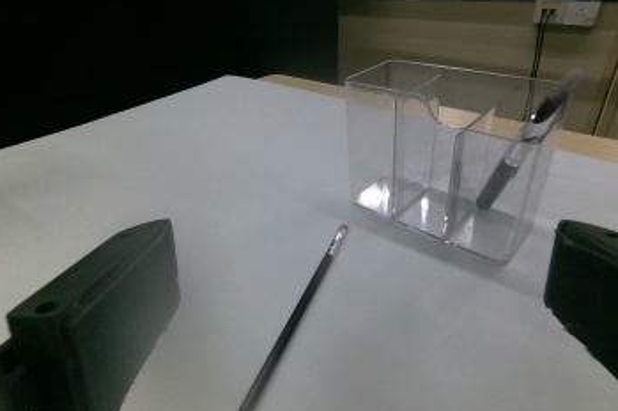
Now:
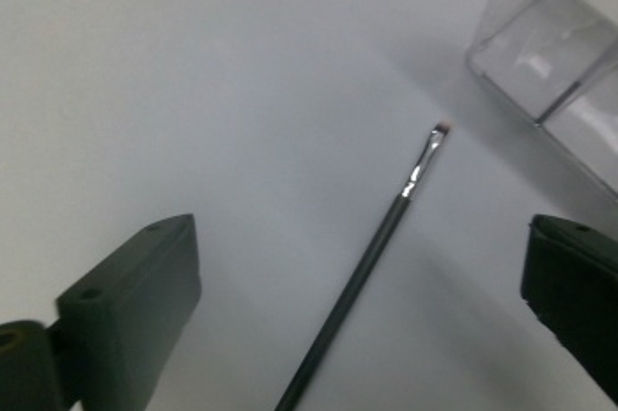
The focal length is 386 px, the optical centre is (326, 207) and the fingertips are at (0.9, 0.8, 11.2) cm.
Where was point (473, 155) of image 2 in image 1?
[365, 236]
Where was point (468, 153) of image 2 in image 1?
[361, 236]
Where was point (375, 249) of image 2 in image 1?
[316, 280]
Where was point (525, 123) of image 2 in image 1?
[387, 220]
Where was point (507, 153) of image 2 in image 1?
[382, 233]
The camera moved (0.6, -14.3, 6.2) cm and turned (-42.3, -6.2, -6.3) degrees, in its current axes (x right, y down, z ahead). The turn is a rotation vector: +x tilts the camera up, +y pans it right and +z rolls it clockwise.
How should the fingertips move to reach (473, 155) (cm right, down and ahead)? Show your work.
Same point in image 1: (365, 236)
Lens distortion: small
With the camera's turn undone = (365, 236) rotated by (42.3, 6.2, 6.3) degrees = (441, -88)
Disparity in y = -88 - 155 = -243 px
Pixels from centre = -88 - 207 = -295 px
Depth = (focal length * move down - pixels from centre * move ahead) / disparity = (386 * (-14.3) - (-295) * 6.2) / (-243) = (-5519.8 - (-1829)) / (-243) = -3690.8 / (-243) = 15.2 cm
Right of the camera = (x - centre x) * depth / focal length = (473 - 326) * 15.2 / 386 = 5.8 cm
Down from the camera = (y - centre y) * depth / focal length = (155 - 207) * 15.2 / 386 = -2.0 cm
Offset = (right, down, depth) - fingertips = (5.8, -2.0, 15.2) - (0.9, 0.8, 11.2) = (4.9, -2.8, 4.0) cm
Between the fingers? no
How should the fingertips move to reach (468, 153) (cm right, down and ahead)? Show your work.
Same point in image 1: (361, 236)
Lens distortion: small
With the camera's turn undone = (361, 236) rotated by (42.3, 6.2, 6.3) degrees = (436, -88)
Disparity in y = -88 - 153 = -241 px
Pixels from centre = -88 - 207 = -295 px
Depth = (focal length * move down - pixels from centre * move ahead) / disparity = (386 * (-14.3) - (-295) * 6.2) / (-241) = (-5519.8 - (-1829)) / (-241) = -3690.8 / (-241) = 15.3 cm
Right of the camera = (x - centre x) * depth / focal length = (468 - 326) * 15.3 / 386 = 5.6 cm
Down from the camera = (y - centre y) * depth / focal length = (153 - 207) * 15.3 / 386 = -2.1 cm
Offset = (right, down, depth) - fingertips = (5.6, -2.1, 15.3) - (0.9, 0.8, 11.2) = (4.7, -2.9, 4.1) cm
Between the fingers? no
